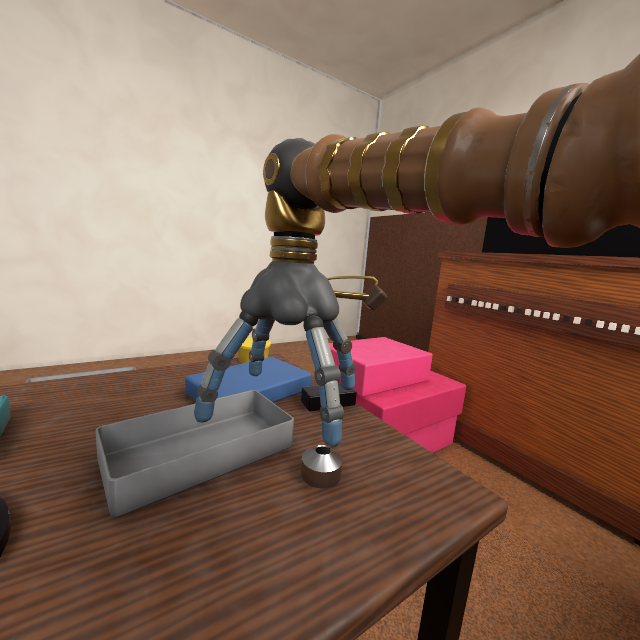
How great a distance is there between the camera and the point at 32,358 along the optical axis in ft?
8.939

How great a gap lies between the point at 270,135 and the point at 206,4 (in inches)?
43.52

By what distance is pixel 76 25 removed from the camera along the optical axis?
2.459m

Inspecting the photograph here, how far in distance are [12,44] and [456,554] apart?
151.66 inches

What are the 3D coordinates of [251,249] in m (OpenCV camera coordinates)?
(-0.783, -0.806, 3.600)

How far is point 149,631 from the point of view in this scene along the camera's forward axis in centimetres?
30.5

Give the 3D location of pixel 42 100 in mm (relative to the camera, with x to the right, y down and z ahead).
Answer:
(-2150, -1701, 2440)

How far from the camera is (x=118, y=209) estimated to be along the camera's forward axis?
284.4cm

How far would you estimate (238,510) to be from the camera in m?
0.455

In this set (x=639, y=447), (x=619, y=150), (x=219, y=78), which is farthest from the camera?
(x=219, y=78)

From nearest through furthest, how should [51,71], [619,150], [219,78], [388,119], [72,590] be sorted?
[619,150], [72,590], [51,71], [219,78], [388,119]

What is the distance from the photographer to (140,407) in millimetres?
719

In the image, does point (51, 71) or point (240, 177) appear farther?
point (240, 177)

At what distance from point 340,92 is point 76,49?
261.7 centimetres

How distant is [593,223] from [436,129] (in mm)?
121

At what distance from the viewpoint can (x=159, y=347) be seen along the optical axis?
327.2cm

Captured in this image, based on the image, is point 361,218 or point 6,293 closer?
point 6,293

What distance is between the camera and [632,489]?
1.372 meters

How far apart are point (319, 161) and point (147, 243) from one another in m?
3.235

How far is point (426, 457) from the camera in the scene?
0.613 meters

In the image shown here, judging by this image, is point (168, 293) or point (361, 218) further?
point (361, 218)

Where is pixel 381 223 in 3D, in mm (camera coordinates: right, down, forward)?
(802, -1258, 4105)

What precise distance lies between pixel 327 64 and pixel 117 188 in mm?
2560
